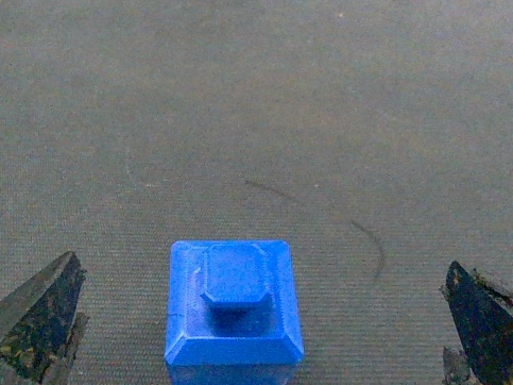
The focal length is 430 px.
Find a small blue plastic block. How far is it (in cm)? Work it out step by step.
Pixel: (234, 350)
Edges: (168, 325), (299, 323)
Size in pixels = sqrt((299 - 168)^2 + (325 - 323)^2) = 131 px
Real size ≈ 4.2 cm
Depth = focal length * real size / size in pixels = 430 * 4.2 / 131 = 13.8 cm
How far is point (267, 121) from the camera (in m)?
0.315
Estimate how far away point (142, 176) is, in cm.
27.5
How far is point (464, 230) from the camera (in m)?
0.258
